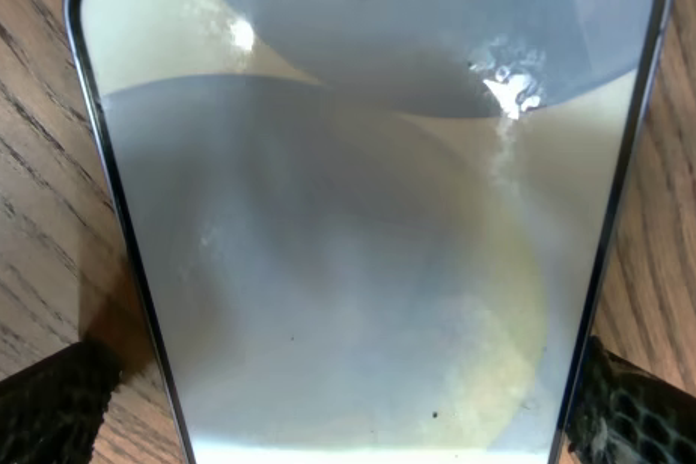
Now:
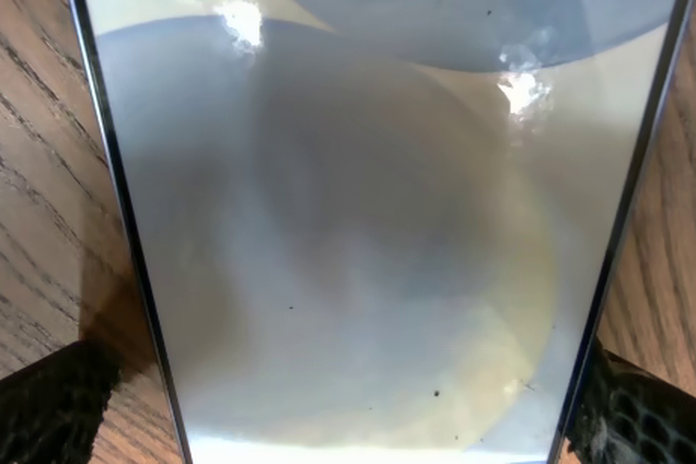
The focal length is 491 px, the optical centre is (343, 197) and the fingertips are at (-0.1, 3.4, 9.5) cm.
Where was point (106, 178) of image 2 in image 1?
[111, 220]
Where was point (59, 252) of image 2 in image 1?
[68, 290]
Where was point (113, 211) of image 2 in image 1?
[119, 250]
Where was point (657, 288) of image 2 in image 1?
[644, 306]
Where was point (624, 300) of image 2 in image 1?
[612, 319]
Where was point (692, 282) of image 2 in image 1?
[676, 299]
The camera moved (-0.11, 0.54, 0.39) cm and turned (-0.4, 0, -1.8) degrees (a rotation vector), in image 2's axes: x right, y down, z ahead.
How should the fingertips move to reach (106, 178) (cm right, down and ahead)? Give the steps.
In image 1: (111, 220)
Lens distortion: small
Without the rotation = (111, 220) rotated by (0.4, 0, 1.8) degrees = (111, 209)
Shift in y = 209 - 178 = 31 px
Pixels from centre = 209 - 197 = 12 px
Depth = (focal length × move down - pixels from centre × move ahead) / shift = (491 × 0.54 - 12 × 0.39) / 31 = (265.14 - 4.68) / 31 = 260.46 / 31 = 8.4 cm
Right of the camera = (x - centre x) × depth / focal length = (106 - 343) × 8.4 / 491 = -4.1 cm
Down from the camera = (y - centre y) × depth / focal length = (178 - 197) × 8.4 / 491 = -0.3 cm
From the fingertips = (right, down, depth) - fingertips = (-4.1, -0.3, 8.4) - (-0.1, 3.4, 9.5) = (-4.0, -3.7, -1.1) cm
Between the fingers? no
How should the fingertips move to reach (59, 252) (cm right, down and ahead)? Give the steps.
In image 1: (68, 290)
Lens distortion: small
Without the rotation = (68, 290) rotated by (0.4, 0, 1.8) degrees = (66, 278)
Shift in y = 278 - 252 = 26 px
Pixels from centre = 278 - 197 = 81 px
Depth = (focal length × move down - pixels from centre × move ahead) / shift = (491 × 0.54 - 81 × 0.39) / 26 = (265.14 - 31.59) / 26 = 233.55 / 26 = 9.0 cm
Right of the camera = (x - centre x) × depth / focal length = (59 - 343) × 9.0 / 491 = -5.2 cm
Down from the camera = (y - centre y) × depth / focal length = (252 - 197) × 9.0 / 491 = 1.0 cm
From the fingertips = (right, down, depth) - fingertips = (-5.2, 1.0, 9.0) - (-0.1, 3.4, 9.5) = (-5.1, -2.4, -0.5) cm
Between the fingers? no
